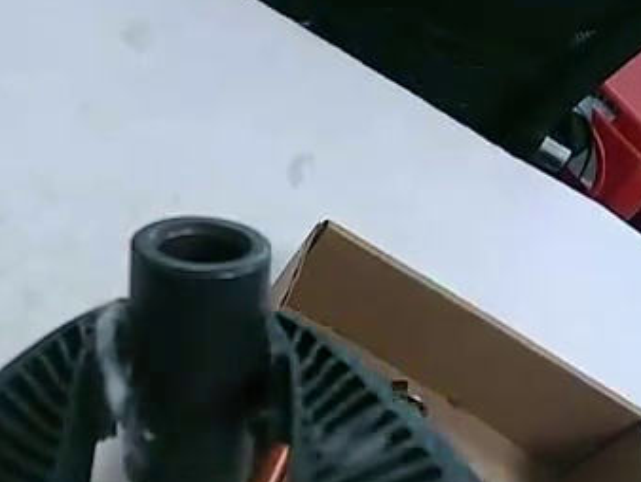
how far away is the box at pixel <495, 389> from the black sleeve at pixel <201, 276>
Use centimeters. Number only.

28.8

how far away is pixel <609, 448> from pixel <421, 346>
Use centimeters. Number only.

8.8

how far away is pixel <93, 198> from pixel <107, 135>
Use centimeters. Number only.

4.2

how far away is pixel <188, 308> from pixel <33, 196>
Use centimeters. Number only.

26.0

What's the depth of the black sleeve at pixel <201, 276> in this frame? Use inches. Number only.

4.5

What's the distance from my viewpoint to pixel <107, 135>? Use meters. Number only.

0.395

